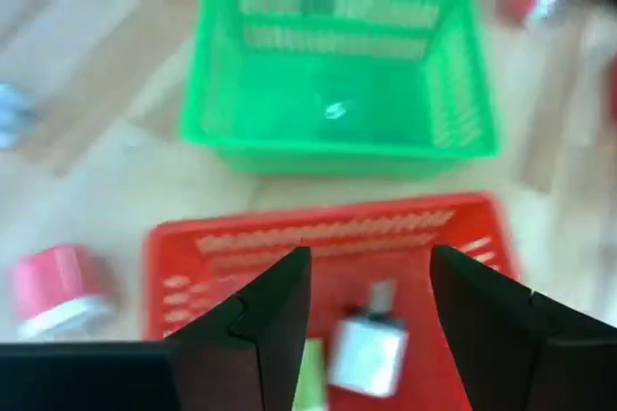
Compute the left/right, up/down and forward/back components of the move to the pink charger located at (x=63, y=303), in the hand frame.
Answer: left by 13.3 centimetres, down by 4.0 centimetres and forward by 3.8 centimetres
